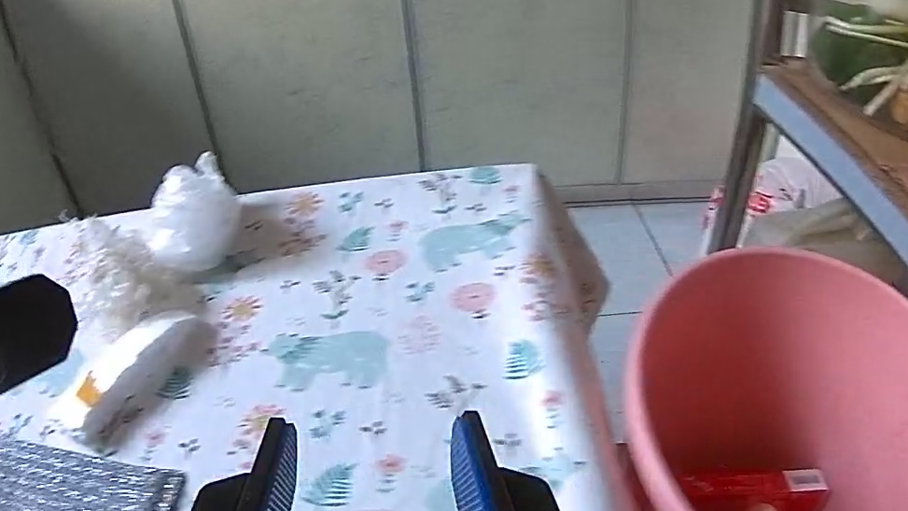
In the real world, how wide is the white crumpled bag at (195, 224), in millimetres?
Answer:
Approximately 64 mm.
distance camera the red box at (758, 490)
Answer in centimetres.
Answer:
It's about 31.0 cm away.
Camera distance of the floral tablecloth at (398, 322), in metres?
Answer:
Depth: 0.304 m.
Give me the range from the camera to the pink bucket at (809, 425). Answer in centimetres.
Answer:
Roughly 31.4 cm.
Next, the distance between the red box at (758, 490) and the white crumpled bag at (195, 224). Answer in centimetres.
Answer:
Roughly 40.9 cm.
